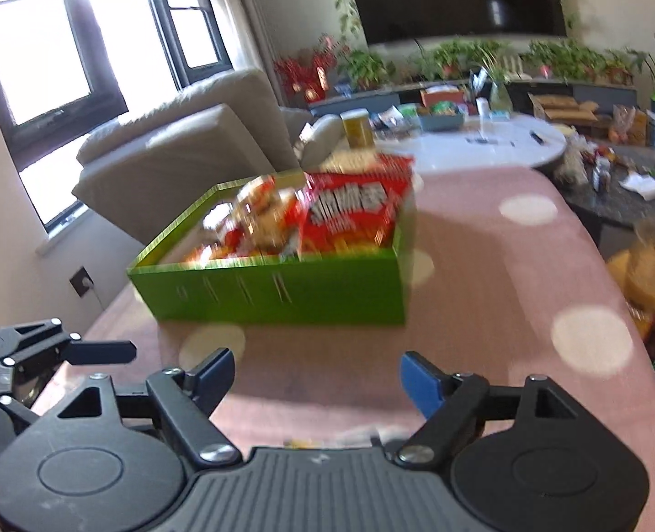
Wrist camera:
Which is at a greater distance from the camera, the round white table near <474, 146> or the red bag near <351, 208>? The round white table
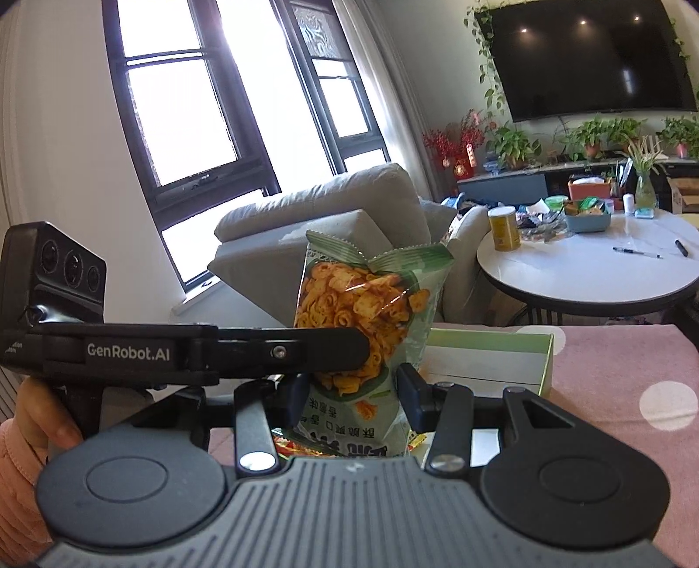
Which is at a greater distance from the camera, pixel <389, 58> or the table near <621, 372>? Pixel <389, 58>
